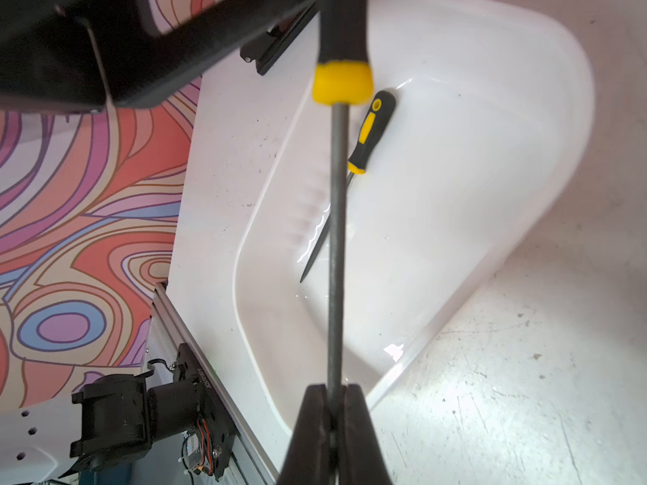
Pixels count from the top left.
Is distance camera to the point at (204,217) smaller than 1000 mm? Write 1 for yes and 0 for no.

1

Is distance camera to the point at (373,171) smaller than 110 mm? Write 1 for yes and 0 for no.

0

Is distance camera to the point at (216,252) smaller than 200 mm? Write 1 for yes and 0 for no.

0

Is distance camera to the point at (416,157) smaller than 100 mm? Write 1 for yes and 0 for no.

0

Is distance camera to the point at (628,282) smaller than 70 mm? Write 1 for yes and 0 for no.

0

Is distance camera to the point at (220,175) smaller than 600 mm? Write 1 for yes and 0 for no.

1

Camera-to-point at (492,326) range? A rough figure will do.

The depth is 163 mm.

